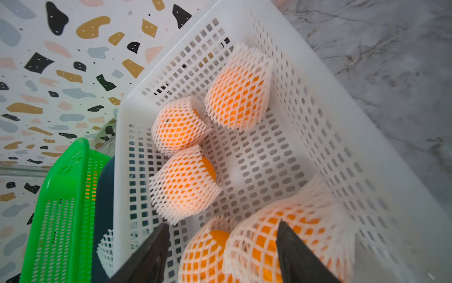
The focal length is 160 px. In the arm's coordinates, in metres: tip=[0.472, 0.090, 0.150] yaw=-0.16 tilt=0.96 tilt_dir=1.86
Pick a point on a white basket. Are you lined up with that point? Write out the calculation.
White basket: pixel (316, 135)
Spot straight below the gripper: (259, 223)
Error right in the picture ≈ 0.058 m
Error up in the picture ≈ 0.069 m
Picture right, in the arm's axes = (cos(yaw), sin(yaw)) = (cos(-0.16), sin(-0.16)) = (0.987, -0.159)
Picture up, in the arm's axes = (-sin(yaw), cos(yaw)) = (0.159, 0.987)
Move = error right · picture right + error up · picture up = 0.058 · (0.987, -0.159) + 0.069 · (0.159, 0.987) = (0.068, 0.059) m
Goal = tip + move = (0.472, 0.090) + (0.068, 0.059) = (0.540, 0.149) m
Length of the move = √(0.068² + 0.059²) = 0.090 m
Lined up (within 0.02 m)? 0.090 ≥ 0.02, so no
